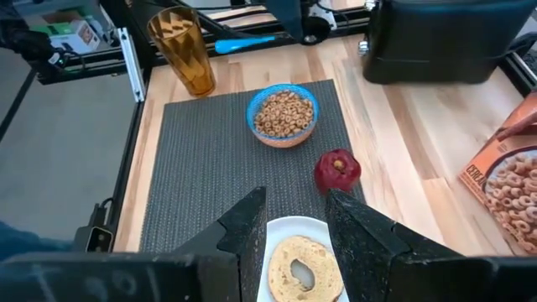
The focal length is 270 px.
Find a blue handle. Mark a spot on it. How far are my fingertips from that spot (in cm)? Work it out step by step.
Where the fingertips would meet: at (297, 199), depth ≈ 10.9 cm
Blue handle: at (244, 42), depth ≈ 64.8 cm
Ahead = object depth - fingertip depth = 64.8 - 10.9 = 53.9 cm
Right of the fingertips ≈ -7.4 cm
Down from the fingertips ≈ -28.4 cm
Total distance = √(ahead² + right² + down²) = √(53.9² + (-7.4)² + (-28.4)²) = 61.4 cm
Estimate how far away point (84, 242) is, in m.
0.397
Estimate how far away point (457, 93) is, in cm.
51.8
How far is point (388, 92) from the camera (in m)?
0.541
